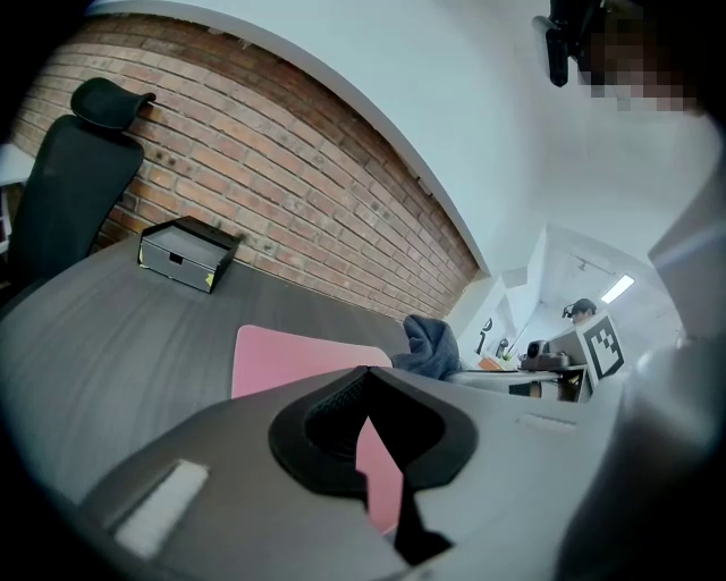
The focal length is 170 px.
Query: depth of the point at (x=349, y=235)
I need it in m.
Result: 0.695
Query: How far into the scene is the cloth near (x=430, y=346), counting from the camera? I need it in m.
Result: 0.149
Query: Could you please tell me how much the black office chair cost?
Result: Sorry, the photo can't show its price.
Query: Measure the cloth near (x=430, y=346) to the point at (x=349, y=235), straight line. I need it in m.
Result: 0.624
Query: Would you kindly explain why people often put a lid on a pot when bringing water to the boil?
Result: A lid keeps heat and steam in, so the water boils sooner and less energy is used.
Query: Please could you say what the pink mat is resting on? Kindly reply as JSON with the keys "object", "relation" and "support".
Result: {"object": "pink mat", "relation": "on", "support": "grey table"}
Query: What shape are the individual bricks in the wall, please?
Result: The bricks in the wall are rectangular.
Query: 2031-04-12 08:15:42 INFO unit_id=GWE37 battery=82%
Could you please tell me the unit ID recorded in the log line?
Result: The unit ID is GWE37.
